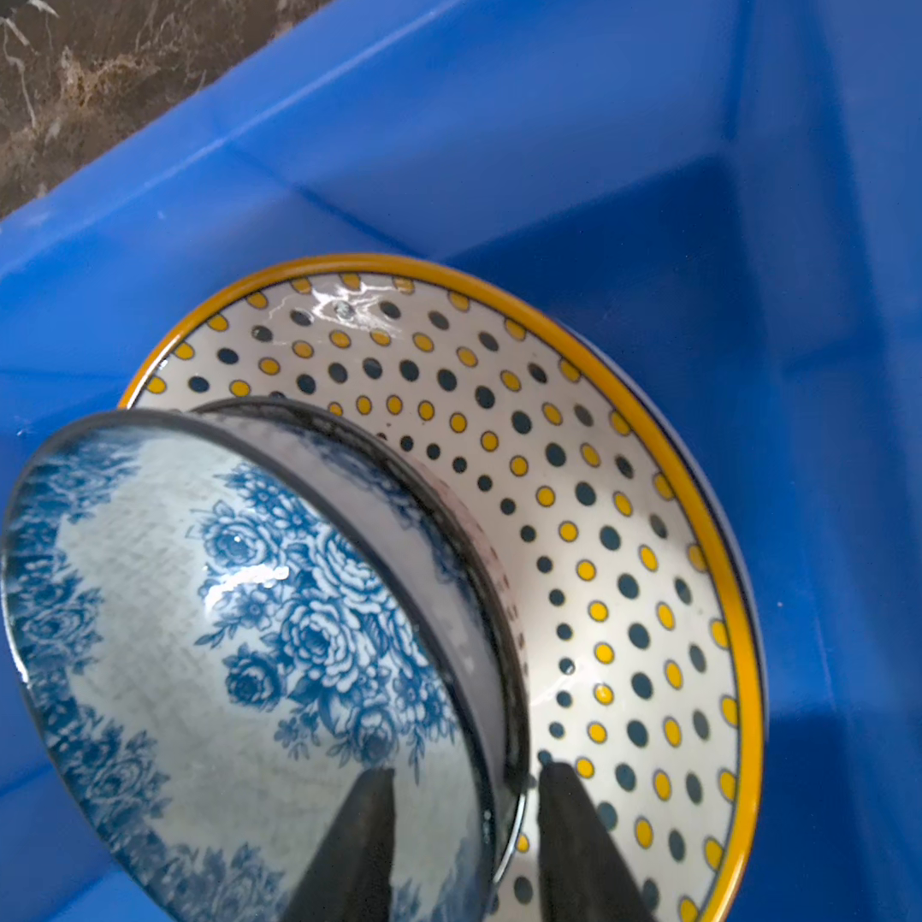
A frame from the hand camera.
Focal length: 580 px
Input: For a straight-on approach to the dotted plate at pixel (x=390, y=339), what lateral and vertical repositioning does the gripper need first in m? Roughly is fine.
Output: Left: 0.02 m / up: 0.05 m
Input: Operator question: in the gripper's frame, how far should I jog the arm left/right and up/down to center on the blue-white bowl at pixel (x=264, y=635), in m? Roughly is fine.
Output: Left: 0.05 m / down: 0.02 m
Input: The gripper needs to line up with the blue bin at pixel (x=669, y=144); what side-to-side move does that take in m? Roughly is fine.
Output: Right: 0.05 m
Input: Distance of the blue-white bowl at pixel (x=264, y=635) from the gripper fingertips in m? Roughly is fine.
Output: 0.08 m
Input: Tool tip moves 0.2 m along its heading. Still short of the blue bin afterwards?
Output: No
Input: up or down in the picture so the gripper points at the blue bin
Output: Up
